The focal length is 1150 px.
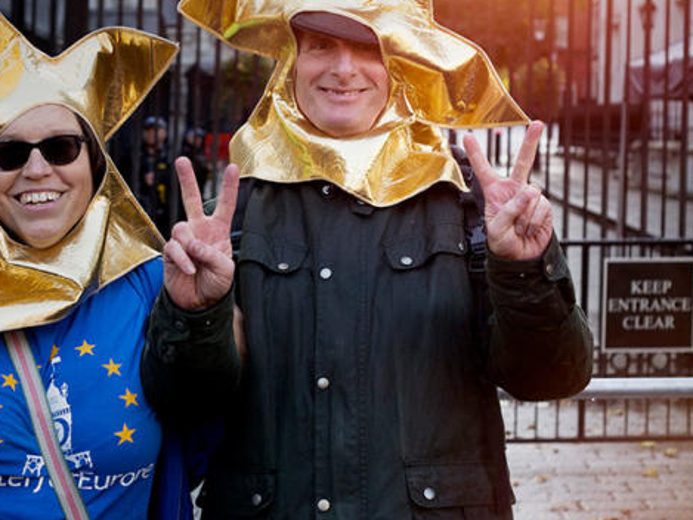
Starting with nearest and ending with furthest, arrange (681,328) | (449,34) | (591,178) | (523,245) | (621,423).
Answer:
(523,245), (449,34), (681,328), (621,423), (591,178)

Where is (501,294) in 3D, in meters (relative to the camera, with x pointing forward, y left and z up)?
(2.09, -0.28, -0.06)

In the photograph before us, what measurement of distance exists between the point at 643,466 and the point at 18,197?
6.09 meters

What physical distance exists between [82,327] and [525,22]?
6.20m

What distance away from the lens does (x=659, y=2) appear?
88.2ft

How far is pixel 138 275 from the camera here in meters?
2.50

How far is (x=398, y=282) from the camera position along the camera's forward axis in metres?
2.29

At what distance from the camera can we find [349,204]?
2386 mm

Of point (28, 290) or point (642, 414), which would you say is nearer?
point (28, 290)

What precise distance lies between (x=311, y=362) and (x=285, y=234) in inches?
11.3

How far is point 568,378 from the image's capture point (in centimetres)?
220

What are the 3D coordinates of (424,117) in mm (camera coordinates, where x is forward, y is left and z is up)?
(2589, -178, 322)

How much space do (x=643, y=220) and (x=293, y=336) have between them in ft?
19.3

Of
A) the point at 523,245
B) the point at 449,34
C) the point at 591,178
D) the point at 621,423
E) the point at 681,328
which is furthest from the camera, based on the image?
the point at 591,178

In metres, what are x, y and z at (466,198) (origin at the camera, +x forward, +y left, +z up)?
(2.44, -0.26, 0.13)

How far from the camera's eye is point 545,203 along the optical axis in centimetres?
204

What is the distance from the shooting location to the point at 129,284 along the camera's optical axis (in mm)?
2471

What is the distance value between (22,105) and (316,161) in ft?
2.02

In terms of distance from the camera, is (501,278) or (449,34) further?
(449,34)

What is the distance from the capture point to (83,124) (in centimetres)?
247

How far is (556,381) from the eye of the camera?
7.17 feet

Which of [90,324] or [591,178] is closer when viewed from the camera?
[90,324]

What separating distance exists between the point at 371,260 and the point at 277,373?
29 cm
